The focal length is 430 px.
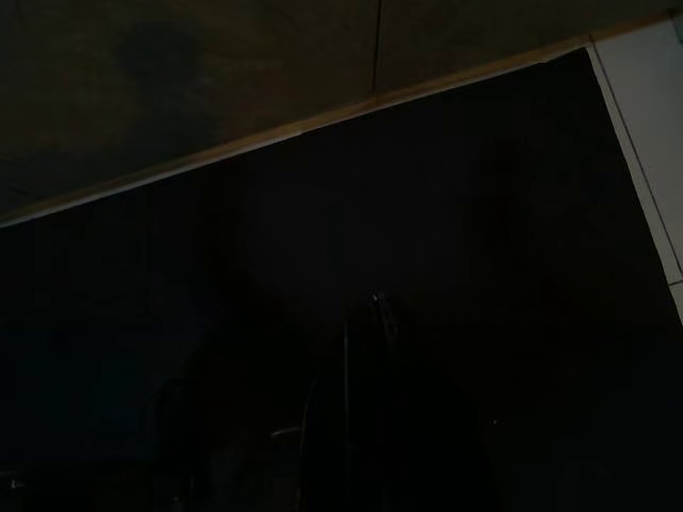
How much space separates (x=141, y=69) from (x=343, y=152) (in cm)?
34.0

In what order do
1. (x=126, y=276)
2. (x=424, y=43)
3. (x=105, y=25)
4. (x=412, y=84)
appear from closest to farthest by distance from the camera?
(x=105, y=25) → (x=424, y=43) → (x=412, y=84) → (x=126, y=276)

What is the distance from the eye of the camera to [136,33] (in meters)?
0.35

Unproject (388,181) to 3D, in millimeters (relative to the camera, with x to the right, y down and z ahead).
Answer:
(78, -105, 673)

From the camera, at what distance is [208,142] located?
0.60m

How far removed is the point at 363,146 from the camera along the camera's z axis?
67.8 cm

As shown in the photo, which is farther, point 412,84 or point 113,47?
point 412,84

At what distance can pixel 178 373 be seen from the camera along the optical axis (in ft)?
2.25

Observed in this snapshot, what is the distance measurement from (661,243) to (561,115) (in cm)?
23.9

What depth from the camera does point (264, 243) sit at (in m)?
0.69

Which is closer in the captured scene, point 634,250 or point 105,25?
point 105,25

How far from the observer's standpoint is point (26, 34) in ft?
1.07

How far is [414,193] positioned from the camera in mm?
669

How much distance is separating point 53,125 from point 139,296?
1.083 ft

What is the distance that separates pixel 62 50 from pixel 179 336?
0.46m

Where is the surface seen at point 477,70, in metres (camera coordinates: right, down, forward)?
(0.199, -0.256, 0.618)

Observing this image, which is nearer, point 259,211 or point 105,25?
point 105,25

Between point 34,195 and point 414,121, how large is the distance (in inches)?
22.29

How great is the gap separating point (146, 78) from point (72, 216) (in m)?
0.42

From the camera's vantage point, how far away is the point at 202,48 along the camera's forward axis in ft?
1.29

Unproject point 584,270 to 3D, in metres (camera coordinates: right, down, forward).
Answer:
(0.366, 0.031, 0.641)

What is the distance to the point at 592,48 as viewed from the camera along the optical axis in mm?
644

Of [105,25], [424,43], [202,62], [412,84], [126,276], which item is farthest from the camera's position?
[126,276]
